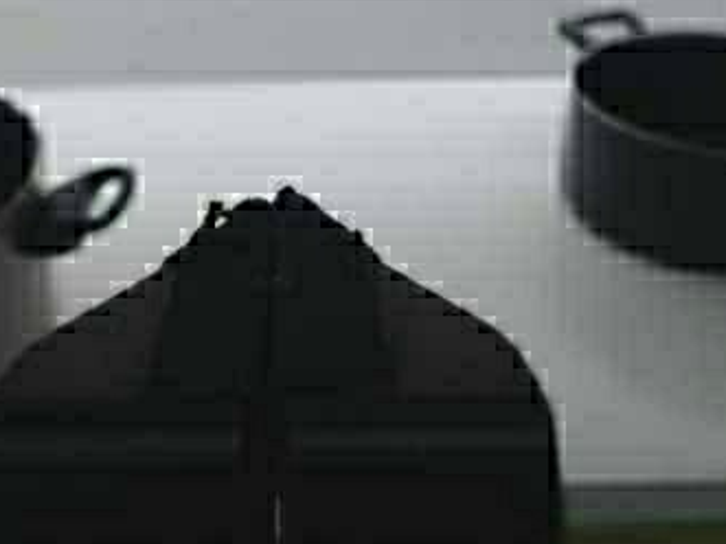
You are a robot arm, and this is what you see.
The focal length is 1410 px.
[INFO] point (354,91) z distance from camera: 1133 millimetres
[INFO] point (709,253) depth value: 917 millimetres
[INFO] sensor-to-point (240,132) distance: 1086 millimetres
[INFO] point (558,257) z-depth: 938 millimetres
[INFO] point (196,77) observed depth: 1121 millimetres
